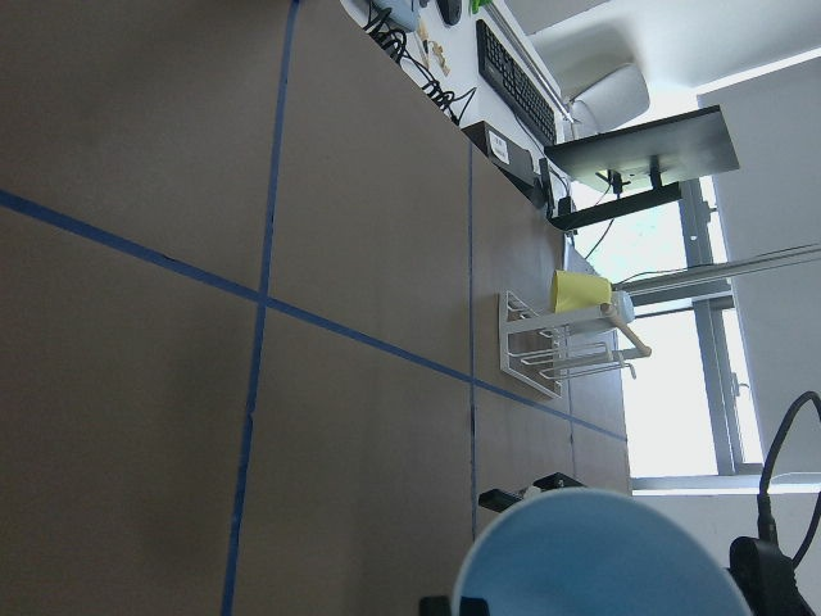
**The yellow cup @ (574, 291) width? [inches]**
~2.1 inches.

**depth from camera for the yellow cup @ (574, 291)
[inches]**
~35.9 inches.

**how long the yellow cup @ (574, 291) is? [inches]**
~3.5 inches.

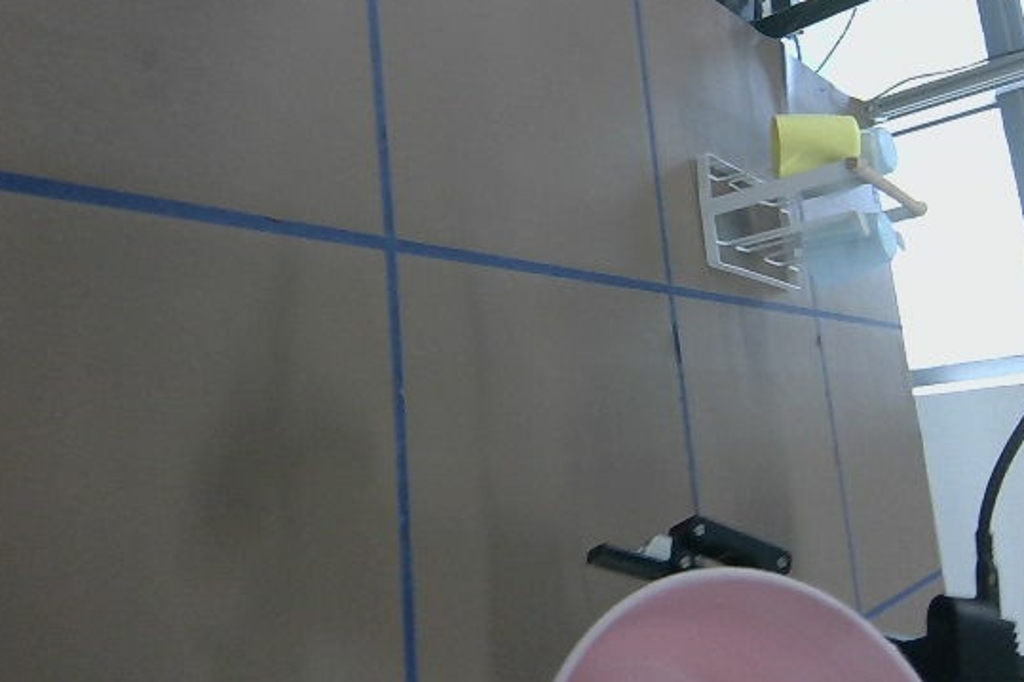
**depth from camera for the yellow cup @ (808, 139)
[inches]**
~36.9 inches.

